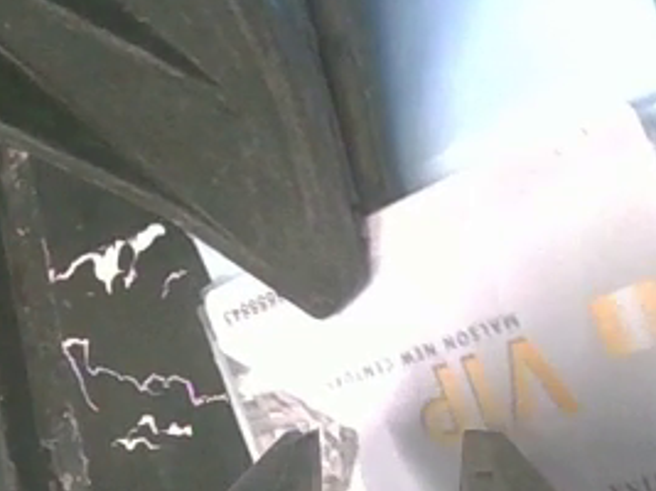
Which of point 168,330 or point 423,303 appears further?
point 168,330

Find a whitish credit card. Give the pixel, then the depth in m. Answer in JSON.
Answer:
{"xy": [539, 367], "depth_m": 0.143}

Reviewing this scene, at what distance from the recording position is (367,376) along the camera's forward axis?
162mm

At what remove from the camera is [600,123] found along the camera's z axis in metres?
0.140

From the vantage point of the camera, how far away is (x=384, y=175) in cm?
16.0

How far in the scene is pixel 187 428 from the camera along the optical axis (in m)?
0.232

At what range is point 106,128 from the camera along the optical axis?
15.7cm

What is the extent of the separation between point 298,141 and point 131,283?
111 mm

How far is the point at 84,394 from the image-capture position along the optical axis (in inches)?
10.14

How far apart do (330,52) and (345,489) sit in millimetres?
67

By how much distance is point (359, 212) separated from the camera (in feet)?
0.513

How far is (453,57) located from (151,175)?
0.047 m

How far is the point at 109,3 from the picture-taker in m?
0.141

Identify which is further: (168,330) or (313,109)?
(168,330)

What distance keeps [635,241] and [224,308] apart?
7.5 cm

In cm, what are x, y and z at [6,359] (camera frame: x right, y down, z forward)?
(-8.4, 3.0, 28.4)

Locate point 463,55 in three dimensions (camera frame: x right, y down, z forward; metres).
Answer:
(0.020, -0.027, 0.154)

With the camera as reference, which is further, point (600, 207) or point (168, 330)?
point (168, 330)
